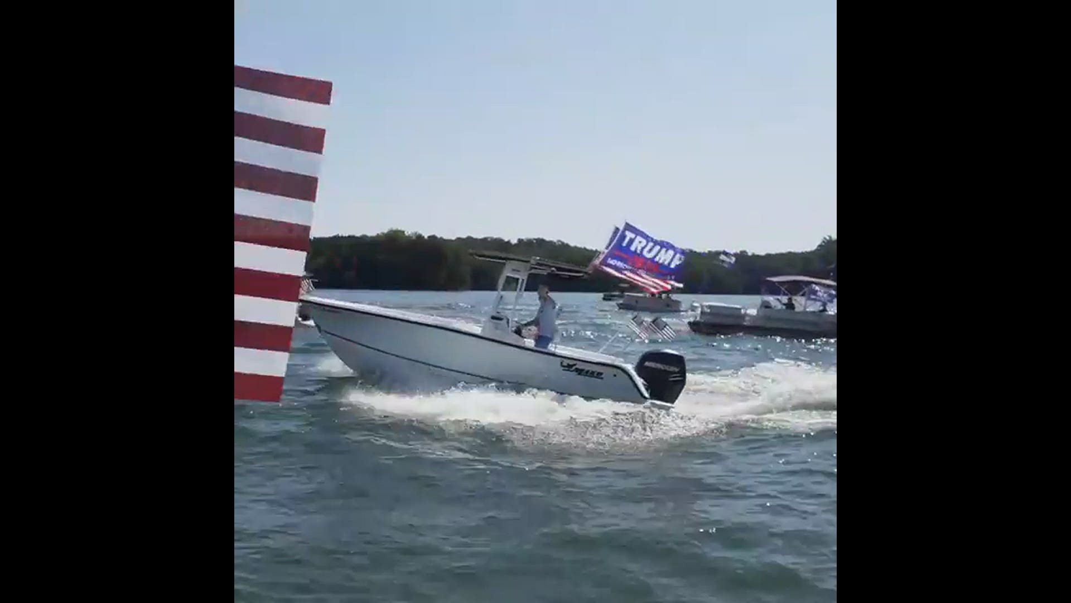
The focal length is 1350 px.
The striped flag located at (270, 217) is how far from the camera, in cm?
Roughly 375.5 centimeters.
